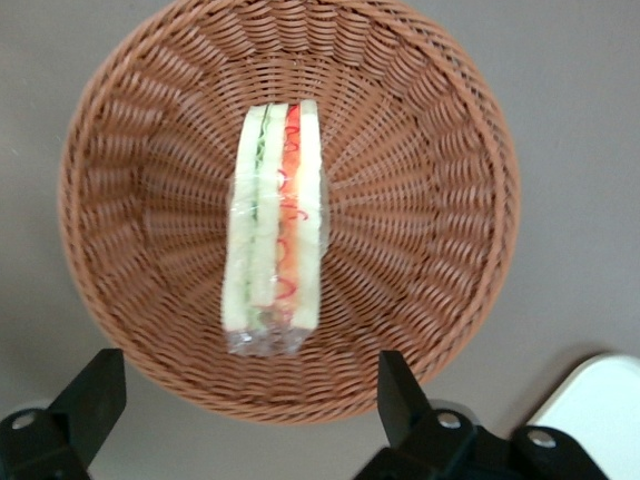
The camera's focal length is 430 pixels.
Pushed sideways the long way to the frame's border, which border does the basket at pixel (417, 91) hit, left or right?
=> Left.
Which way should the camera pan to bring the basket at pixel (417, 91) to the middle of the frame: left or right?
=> Right.
